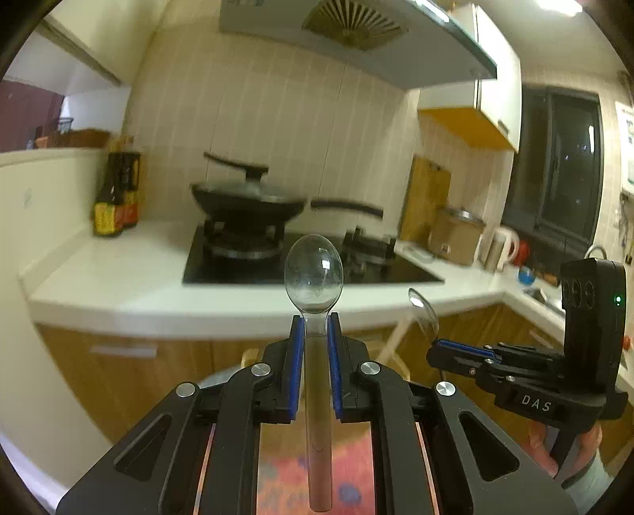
The range from the camera to the surface at (509, 338) is 75 centimeters.
The surface at (277, 251) and the surface at (309, 149) differ in depth, and the closer of them is the surface at (277, 251).
Relative to the camera, the surface at (430, 401) sits at a depth of 7 centimeters.
From where the picture was taken, the surface at (418, 163) is about 109 centimeters away.
For the surface at (471, 262) versus the surface at (140, 281), the deeper object is the surface at (471, 262).
Measured point to point, the surface at (430, 401) and the surface at (418, 163) are 125 centimeters apart.
